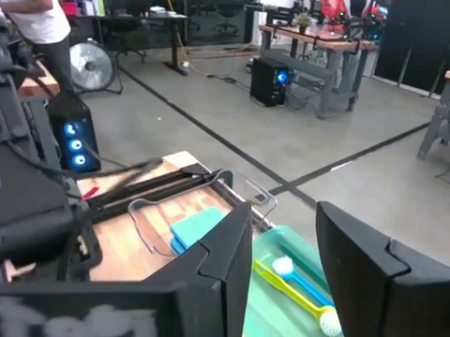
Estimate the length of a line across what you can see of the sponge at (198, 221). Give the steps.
Physical size ~ 10.3 cm
Edges: (176, 239), (217, 208)
Apparent size = sqrt((217 - 176)**2 + (239 - 208)**2) = 51 px
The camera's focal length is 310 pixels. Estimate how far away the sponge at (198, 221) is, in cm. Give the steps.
Distance = focal length * physical size / apparent size = 310 * 10.3 / 51 = 62.6 cm
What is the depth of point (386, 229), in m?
2.017
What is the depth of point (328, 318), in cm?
48.2
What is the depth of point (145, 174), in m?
0.787
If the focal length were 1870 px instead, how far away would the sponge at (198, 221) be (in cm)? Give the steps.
Distance = focal length * physical size / apparent size = 1870 * 10.3 / 51 = 377.7 cm
